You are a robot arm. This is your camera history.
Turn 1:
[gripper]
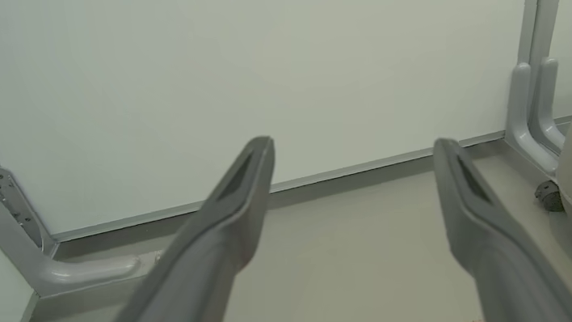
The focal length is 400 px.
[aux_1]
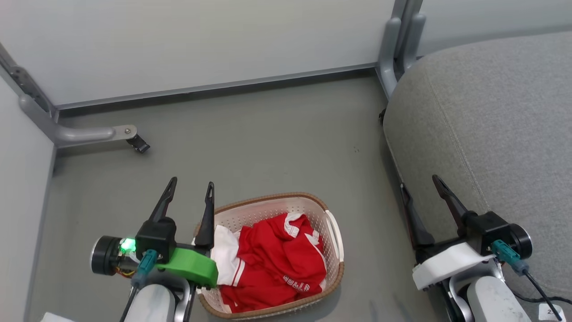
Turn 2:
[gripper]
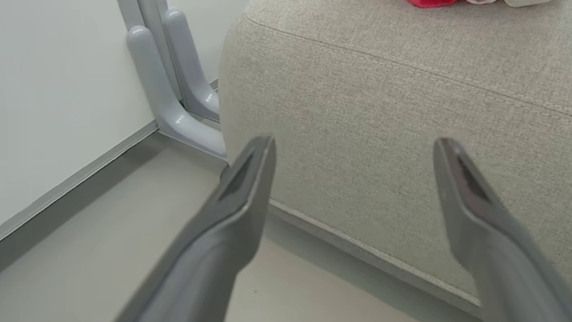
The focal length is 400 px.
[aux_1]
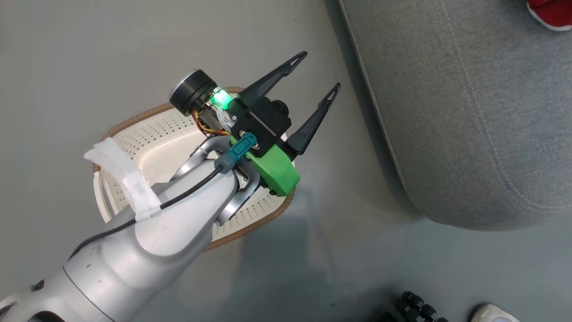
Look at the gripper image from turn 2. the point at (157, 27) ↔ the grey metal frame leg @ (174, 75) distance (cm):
9
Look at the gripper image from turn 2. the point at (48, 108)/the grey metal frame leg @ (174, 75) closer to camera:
point at (48, 108)
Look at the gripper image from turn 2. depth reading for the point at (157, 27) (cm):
63
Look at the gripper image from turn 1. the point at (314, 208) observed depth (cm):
85
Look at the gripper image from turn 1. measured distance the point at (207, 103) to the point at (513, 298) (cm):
66
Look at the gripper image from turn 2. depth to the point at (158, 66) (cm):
64
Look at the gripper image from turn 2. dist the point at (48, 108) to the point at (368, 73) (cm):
43
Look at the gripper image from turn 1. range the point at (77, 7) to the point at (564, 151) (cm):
77
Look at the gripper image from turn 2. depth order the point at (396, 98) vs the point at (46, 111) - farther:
point at (46, 111)
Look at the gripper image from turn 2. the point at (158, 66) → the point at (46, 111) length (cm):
16
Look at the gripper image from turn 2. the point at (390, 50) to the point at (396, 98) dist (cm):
4
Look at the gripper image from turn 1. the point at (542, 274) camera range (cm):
6
